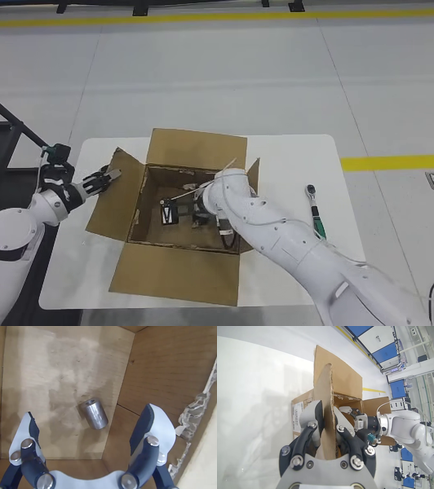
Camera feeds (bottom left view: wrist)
| grip width for the metal cylinder at pixel 94,415 | 37 mm. |
| the metal cylinder at pixel 94,415 size along longest axis | 59 mm. |
| the metal cylinder at pixel 94,415 depth | 203 mm. |
